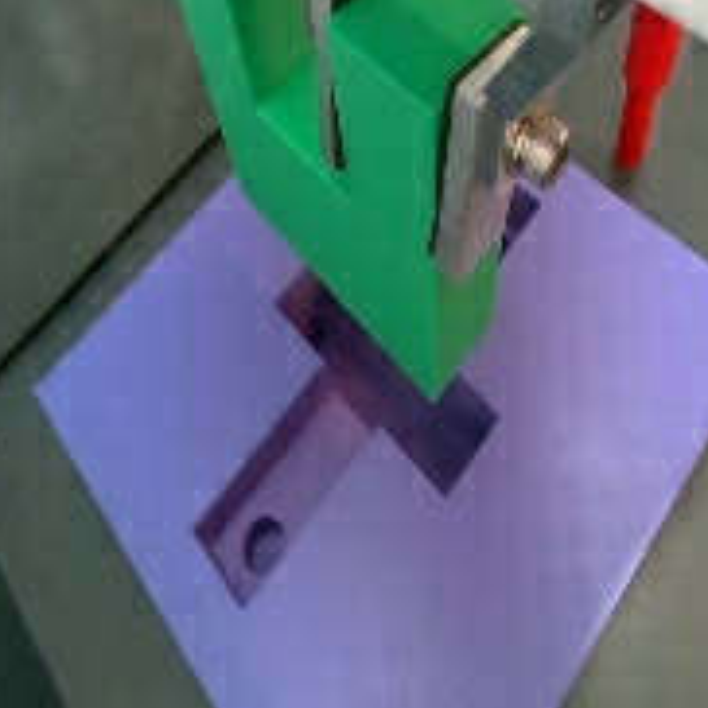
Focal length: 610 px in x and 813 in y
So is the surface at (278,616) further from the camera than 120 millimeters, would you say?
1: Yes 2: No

1

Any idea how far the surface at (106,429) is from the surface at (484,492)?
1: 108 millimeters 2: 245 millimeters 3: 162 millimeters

3

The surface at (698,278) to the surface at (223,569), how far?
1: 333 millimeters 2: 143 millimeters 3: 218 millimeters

3

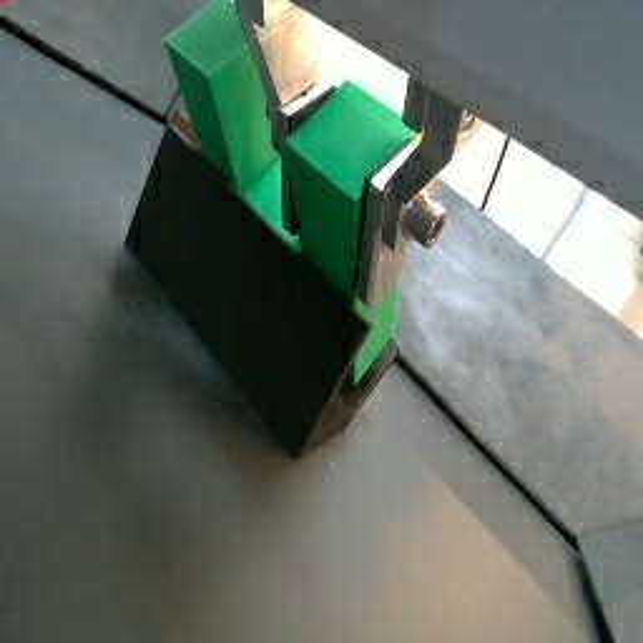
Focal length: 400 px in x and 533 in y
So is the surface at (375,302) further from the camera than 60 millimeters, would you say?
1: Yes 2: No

1

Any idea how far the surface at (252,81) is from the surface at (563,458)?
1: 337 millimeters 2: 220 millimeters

1

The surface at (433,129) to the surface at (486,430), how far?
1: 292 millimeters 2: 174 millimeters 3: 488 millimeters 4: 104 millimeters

1

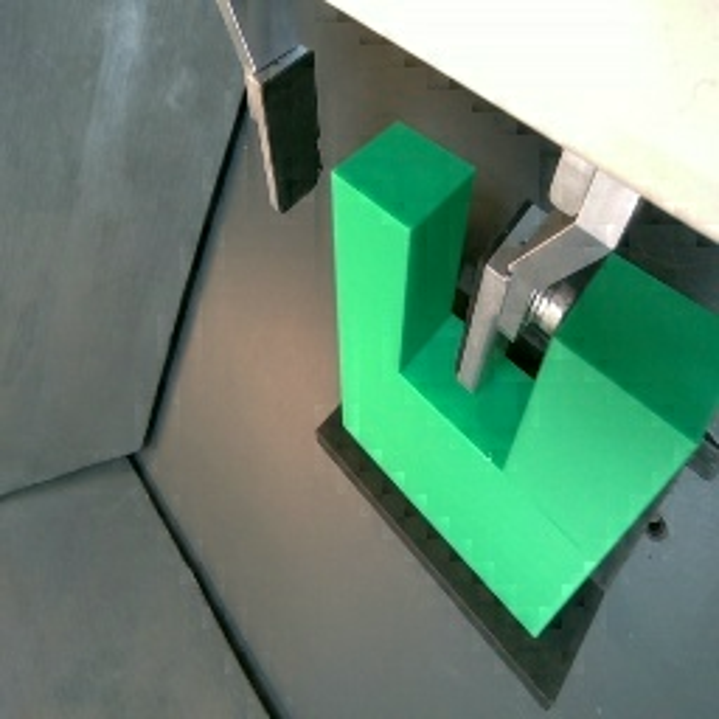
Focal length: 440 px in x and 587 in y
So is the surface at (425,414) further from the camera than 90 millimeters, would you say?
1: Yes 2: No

1

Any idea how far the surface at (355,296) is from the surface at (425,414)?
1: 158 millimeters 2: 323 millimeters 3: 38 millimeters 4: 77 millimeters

3

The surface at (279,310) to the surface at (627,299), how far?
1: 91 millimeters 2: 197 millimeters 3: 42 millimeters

2

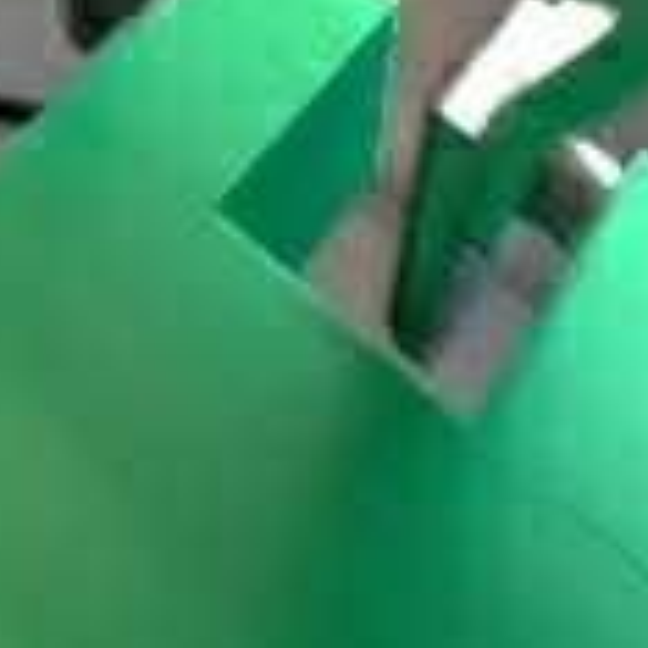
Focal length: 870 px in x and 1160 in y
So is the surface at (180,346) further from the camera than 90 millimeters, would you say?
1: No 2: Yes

2

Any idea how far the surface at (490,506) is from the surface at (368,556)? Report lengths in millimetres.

16 millimeters

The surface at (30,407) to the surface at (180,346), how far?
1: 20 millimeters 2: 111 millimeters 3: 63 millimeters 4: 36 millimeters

1

